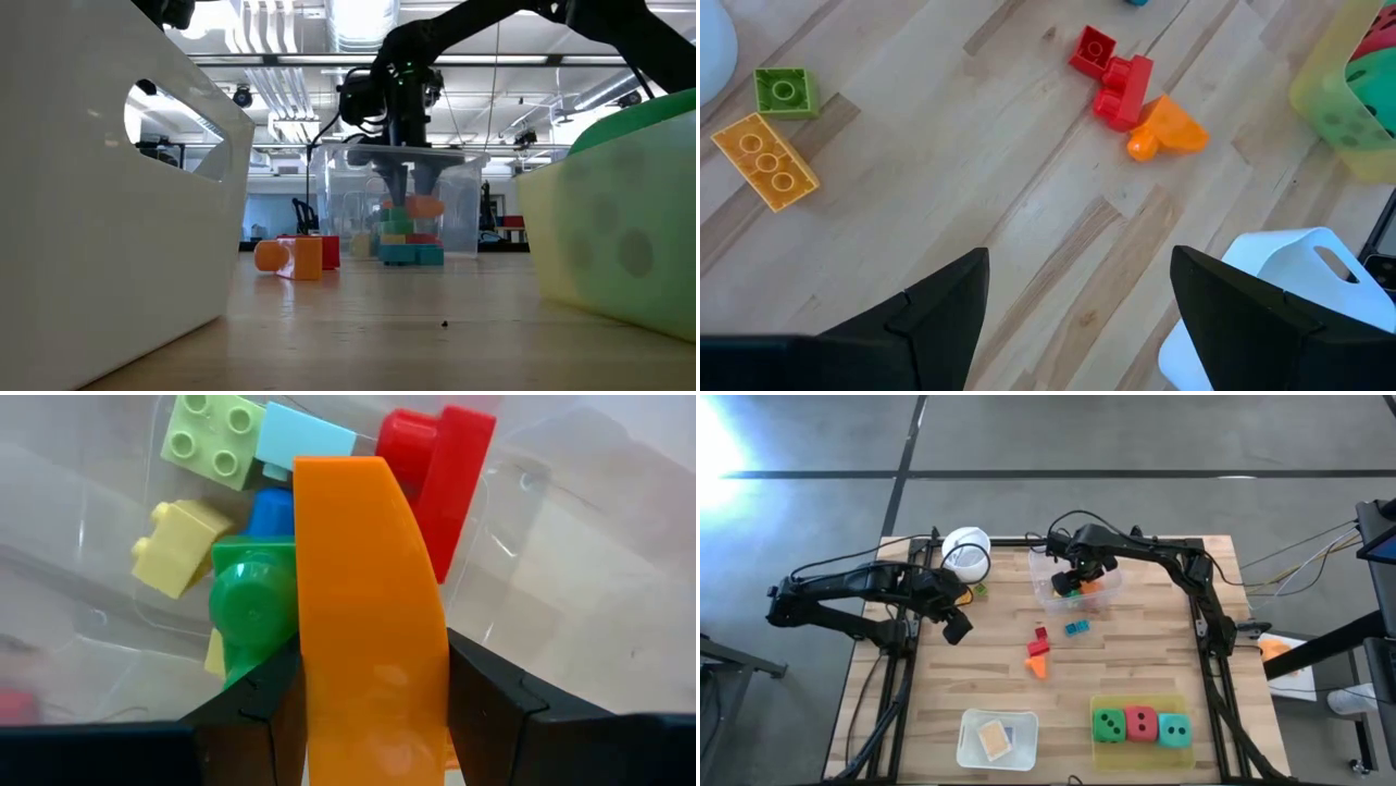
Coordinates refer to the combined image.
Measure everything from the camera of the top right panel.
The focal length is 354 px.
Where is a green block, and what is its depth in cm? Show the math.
Pixel: (786, 91)
Opposite edges: (786, 67), (786, 118)
Span in pixels = 118 − 67 = 51 px
Actual span ≈ 3.6 cm
Distance = focal length × actual span / span in pixels = 354 × 3.6 / 51 = 25.0 cm
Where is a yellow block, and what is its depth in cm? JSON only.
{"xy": [763, 161], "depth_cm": 24.2}
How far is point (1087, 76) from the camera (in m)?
0.333
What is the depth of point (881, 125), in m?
0.282
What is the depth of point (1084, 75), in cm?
33.3
